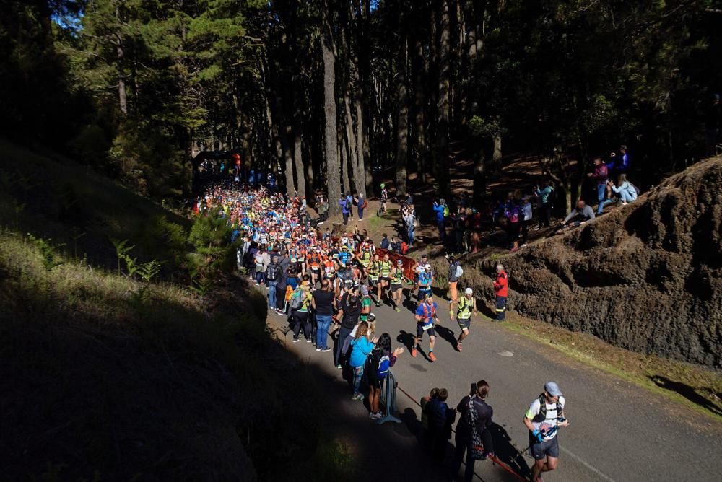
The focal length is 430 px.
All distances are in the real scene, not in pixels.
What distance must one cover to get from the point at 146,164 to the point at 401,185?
48.8ft

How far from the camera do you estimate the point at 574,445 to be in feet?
23.7

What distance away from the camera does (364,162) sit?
112 ft

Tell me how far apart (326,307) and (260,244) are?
7.76 metres

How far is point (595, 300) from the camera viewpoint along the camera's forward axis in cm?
1137

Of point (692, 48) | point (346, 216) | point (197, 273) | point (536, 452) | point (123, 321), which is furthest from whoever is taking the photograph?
point (346, 216)

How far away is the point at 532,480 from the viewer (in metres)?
6.14

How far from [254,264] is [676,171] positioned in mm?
15647

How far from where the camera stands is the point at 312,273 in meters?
15.8

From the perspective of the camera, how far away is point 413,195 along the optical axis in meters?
29.7

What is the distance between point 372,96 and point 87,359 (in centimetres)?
5056

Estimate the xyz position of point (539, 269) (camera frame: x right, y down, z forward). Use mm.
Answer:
(5412, 864, 13055)

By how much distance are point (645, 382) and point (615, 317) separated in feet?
6.25

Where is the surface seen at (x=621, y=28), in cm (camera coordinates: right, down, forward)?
(637, -521, 1055)

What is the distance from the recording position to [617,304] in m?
10.8

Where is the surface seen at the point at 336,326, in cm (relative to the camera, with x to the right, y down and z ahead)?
(-73, 259, 1303)

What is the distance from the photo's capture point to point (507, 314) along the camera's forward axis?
45.1 ft

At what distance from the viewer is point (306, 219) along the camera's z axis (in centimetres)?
2833

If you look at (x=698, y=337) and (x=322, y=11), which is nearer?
(x=698, y=337)

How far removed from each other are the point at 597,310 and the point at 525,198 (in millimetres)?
5655

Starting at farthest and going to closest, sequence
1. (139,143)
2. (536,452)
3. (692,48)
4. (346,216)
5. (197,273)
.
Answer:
(346,216) > (139,143) > (692,48) > (197,273) > (536,452)

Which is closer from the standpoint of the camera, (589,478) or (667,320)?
(589,478)

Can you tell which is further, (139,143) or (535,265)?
(139,143)
